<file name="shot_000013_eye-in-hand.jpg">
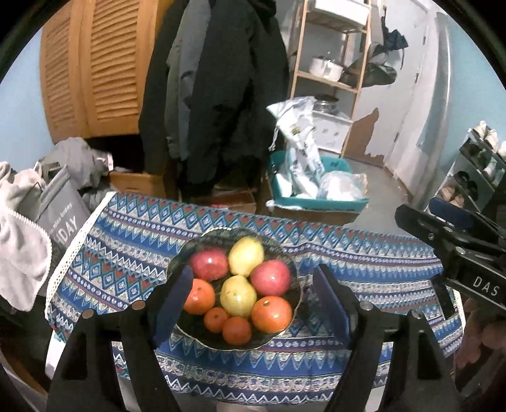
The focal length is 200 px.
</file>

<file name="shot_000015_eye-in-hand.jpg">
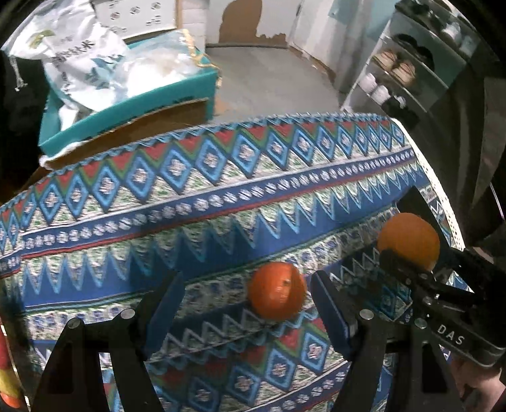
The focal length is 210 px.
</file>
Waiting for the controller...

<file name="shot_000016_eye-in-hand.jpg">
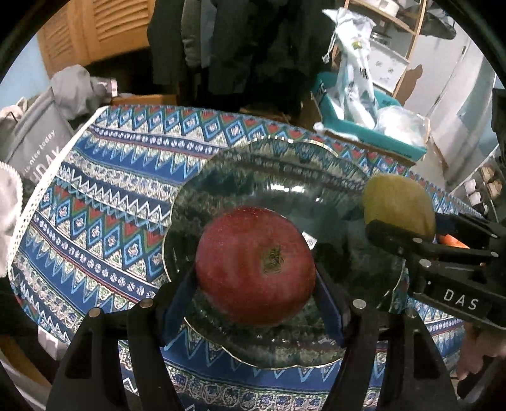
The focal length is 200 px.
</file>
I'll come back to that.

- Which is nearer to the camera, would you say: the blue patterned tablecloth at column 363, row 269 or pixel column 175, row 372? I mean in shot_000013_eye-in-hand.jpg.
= pixel column 175, row 372
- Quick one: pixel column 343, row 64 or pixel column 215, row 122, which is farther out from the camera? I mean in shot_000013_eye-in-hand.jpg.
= pixel column 343, row 64
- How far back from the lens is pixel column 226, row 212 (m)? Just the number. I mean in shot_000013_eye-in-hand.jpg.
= 0.466
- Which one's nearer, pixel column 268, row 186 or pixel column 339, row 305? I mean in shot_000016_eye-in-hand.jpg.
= pixel column 339, row 305
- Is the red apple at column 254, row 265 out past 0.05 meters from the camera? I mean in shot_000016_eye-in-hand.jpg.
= yes
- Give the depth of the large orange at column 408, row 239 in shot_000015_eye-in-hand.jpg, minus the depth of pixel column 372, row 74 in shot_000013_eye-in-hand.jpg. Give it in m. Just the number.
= -0.453
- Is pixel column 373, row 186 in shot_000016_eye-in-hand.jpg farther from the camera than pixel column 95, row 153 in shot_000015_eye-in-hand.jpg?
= no
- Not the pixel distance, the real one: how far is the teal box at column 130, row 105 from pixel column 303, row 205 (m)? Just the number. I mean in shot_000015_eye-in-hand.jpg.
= 0.303
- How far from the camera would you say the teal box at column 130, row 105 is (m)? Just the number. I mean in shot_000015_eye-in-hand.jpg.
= 0.262
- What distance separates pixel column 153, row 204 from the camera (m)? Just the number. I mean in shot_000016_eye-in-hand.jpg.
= 0.227
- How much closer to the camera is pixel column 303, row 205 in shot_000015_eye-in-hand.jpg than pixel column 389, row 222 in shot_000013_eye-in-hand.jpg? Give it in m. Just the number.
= 0.898
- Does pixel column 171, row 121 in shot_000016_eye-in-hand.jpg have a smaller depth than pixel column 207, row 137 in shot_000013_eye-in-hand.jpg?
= yes
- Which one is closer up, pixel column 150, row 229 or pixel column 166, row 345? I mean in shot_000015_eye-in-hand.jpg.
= pixel column 166, row 345
